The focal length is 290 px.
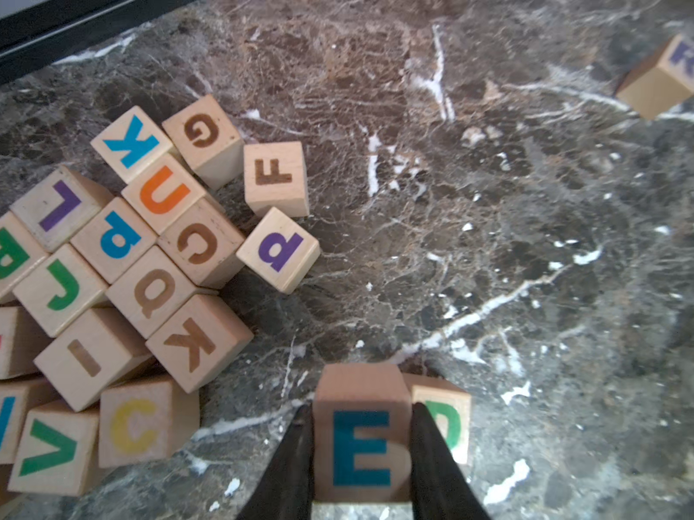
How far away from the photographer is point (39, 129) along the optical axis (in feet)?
0.58

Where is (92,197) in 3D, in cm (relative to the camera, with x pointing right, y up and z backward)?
(-12.2, 2.8, -14.3)

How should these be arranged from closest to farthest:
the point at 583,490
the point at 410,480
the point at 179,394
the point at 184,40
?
1. the point at 410,480
2. the point at 179,394
3. the point at 583,490
4. the point at 184,40

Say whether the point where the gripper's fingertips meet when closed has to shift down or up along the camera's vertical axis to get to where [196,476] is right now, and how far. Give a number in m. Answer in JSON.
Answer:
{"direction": "down", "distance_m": 0.054}

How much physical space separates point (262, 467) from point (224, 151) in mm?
154

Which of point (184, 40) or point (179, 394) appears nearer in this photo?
point (179, 394)

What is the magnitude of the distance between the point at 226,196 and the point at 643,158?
0.28 m

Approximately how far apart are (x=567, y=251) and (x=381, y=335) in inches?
5.07

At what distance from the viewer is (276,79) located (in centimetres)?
18.9

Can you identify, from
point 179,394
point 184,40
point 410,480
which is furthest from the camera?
point 184,40

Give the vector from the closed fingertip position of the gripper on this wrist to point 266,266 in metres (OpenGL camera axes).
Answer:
(-0.042, 0.046, -0.045)

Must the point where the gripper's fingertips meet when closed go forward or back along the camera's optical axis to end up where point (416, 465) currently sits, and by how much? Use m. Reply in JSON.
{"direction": "back", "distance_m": 0.020}

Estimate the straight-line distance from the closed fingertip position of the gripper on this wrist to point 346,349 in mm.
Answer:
68

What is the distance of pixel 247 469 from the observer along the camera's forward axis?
15.4 cm

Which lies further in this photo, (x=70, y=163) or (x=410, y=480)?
(x=70, y=163)

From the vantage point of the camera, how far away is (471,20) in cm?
20.3

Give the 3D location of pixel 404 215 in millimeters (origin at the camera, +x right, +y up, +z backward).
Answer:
(35, 26, -178)

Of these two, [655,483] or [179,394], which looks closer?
[179,394]

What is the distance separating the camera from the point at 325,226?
175 mm

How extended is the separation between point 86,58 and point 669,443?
1.354ft

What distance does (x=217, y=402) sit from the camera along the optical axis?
15.8 centimetres

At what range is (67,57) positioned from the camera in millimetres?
186

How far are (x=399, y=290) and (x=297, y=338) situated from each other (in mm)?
64

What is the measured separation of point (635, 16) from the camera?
0.21m

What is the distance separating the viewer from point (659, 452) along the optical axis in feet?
0.53

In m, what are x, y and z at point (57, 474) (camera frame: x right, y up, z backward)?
(-0.118, -0.082, -0.125)

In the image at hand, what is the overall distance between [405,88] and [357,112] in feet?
0.12
